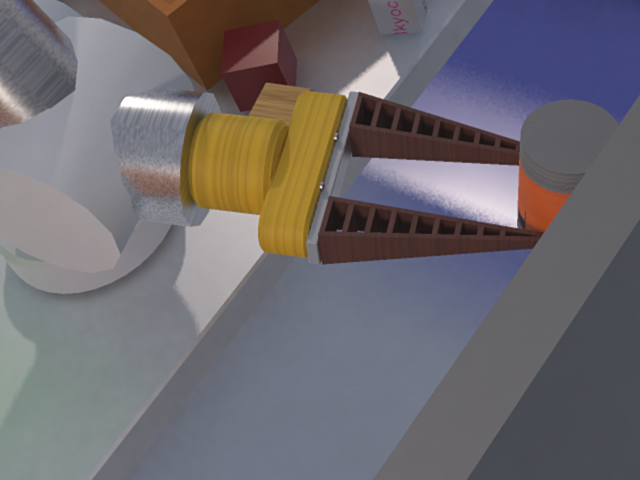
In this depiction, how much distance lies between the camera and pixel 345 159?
715mm

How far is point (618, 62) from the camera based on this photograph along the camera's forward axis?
1.731m

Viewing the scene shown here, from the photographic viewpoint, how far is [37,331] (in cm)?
86.0

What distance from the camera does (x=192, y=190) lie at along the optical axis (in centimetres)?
70.6

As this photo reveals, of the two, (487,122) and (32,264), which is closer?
(32,264)

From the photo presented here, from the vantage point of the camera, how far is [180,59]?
3.093ft

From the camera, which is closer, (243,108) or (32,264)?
(32,264)

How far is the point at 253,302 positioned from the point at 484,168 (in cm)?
89.0

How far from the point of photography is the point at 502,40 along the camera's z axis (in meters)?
1.812

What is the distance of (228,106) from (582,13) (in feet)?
3.236

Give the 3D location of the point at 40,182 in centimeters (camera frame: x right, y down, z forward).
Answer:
(-14.0, -2.9, 67.4)

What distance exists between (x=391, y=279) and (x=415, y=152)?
926 mm

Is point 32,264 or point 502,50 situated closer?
point 32,264

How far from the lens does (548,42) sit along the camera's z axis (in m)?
1.786

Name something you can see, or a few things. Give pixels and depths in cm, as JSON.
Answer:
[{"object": "block", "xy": [256, 61], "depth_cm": 88.7}]

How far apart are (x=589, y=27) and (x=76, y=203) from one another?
1.229m

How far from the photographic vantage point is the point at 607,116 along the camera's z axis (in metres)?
0.651

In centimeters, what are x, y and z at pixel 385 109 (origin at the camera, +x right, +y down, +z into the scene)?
(3.5, -7.0, 72.6)
